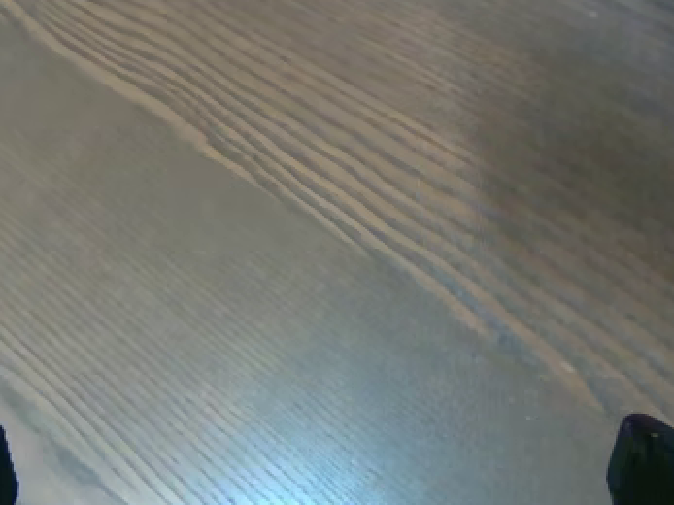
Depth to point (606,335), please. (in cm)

Around 32.4 centimeters.

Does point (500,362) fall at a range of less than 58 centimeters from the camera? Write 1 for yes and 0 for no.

1

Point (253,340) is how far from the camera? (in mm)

Around 356 millimeters.

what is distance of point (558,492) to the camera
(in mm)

Around 315 millimeters.

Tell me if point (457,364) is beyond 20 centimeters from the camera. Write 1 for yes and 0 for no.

1

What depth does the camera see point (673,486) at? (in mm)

Around 83 millimeters.

